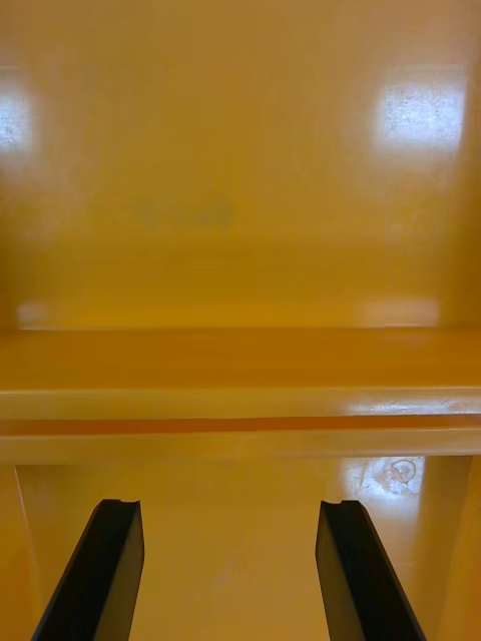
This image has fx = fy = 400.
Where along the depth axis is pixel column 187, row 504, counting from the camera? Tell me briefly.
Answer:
The camera sees pixel column 187, row 504 at a depth of 0.265 meters.
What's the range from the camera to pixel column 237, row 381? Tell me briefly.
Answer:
In camera coordinates, pixel column 237, row 381 has a depth of 0.178 meters.
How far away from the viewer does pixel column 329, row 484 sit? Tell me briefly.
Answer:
Along the camera's viewing axis, pixel column 329, row 484 is 0.263 meters out.
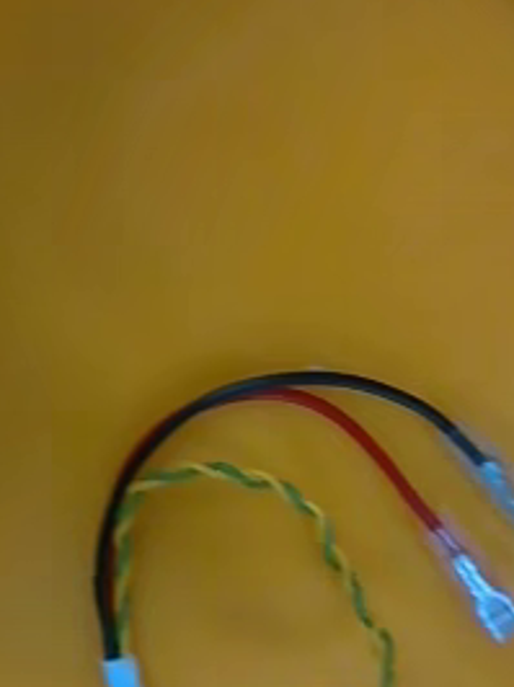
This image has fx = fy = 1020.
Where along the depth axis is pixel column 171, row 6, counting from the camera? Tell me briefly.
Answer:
The camera sees pixel column 171, row 6 at a depth of 0.132 meters.
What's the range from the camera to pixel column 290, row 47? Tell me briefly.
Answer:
In camera coordinates, pixel column 290, row 47 has a depth of 0.133 meters.
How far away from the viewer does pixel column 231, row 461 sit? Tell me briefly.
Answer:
Along the camera's viewing axis, pixel column 231, row 461 is 0.145 meters out.
